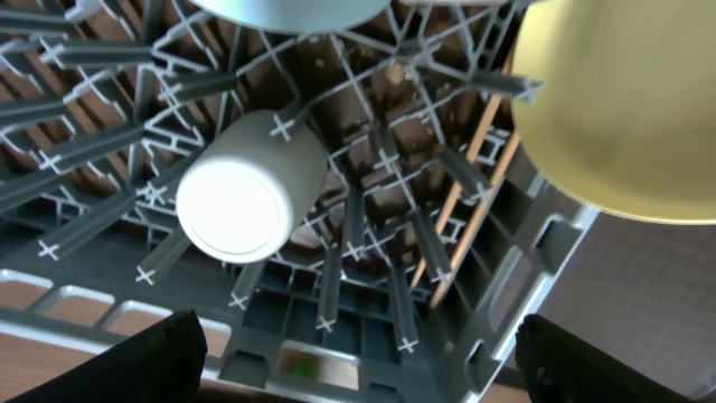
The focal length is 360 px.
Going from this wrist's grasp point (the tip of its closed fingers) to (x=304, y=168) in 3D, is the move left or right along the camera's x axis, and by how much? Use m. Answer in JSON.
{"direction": "left", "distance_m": 0.029}

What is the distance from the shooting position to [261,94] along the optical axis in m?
0.254

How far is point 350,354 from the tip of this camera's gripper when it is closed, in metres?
0.192

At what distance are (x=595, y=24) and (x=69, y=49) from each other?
0.266 metres

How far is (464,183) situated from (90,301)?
0.259m

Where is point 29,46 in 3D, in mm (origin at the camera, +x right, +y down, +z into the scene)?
(-213, -100, 232)

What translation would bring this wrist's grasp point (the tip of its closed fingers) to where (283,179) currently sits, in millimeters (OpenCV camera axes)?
(-36, -44, 77)

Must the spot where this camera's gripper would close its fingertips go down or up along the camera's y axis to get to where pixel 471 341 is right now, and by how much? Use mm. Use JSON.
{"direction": "down", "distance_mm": 62}

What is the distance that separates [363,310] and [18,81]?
1.005ft

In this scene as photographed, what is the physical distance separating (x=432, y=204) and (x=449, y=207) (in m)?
0.016

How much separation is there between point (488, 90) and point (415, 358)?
205mm

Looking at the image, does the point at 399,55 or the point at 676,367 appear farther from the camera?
the point at 676,367

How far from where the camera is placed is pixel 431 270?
8.32 inches

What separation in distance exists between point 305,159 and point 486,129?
0.128m

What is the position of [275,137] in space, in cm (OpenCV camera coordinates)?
(-4.3, -3.3, 18.6)

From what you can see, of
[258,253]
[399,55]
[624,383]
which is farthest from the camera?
[399,55]

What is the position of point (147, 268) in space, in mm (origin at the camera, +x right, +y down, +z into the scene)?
(-122, 38, 206)

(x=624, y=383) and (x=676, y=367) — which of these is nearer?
(x=624, y=383)

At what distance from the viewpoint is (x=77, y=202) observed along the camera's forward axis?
27.0 cm

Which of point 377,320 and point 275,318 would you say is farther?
point 377,320

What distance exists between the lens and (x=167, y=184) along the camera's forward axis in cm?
25.5

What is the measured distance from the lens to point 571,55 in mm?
209

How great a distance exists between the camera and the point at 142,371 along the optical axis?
0.072m

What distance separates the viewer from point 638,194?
14.6 cm

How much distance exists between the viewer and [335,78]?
249 millimetres

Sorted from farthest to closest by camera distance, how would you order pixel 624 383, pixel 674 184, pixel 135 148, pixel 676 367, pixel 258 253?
1. pixel 676 367
2. pixel 135 148
3. pixel 258 253
4. pixel 674 184
5. pixel 624 383

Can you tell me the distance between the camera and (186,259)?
0.295 metres
